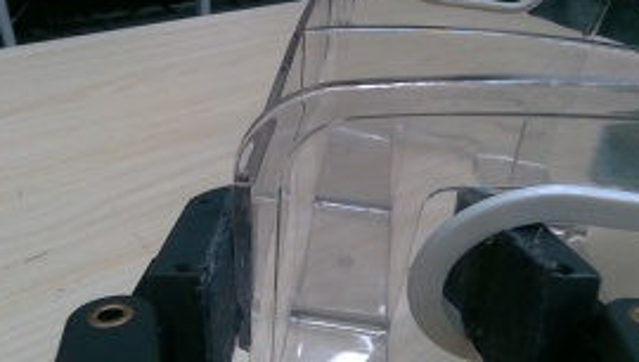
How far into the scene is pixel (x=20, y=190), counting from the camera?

Somewhere near 0.272 m.

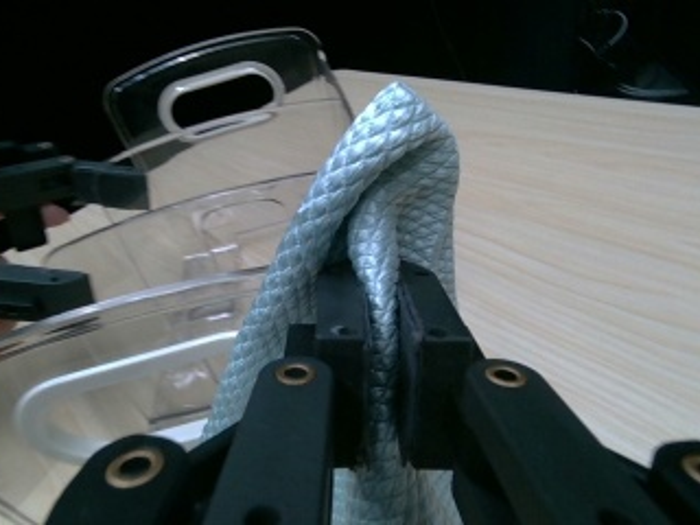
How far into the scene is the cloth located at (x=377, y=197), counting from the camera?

Somewhere near 0.093 m.

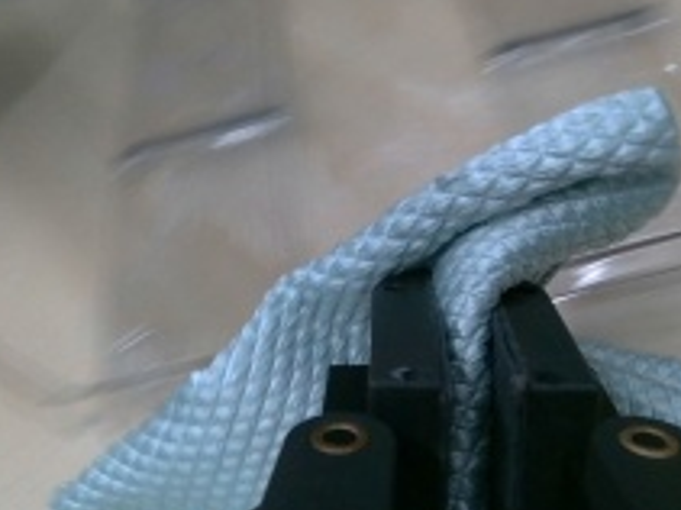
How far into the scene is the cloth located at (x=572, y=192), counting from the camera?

Somewhere near 0.094 m.

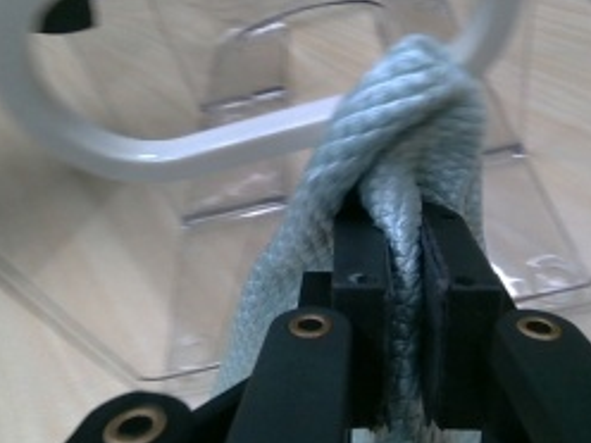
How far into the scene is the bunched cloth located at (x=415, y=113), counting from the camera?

Somewhere near 0.087 m.

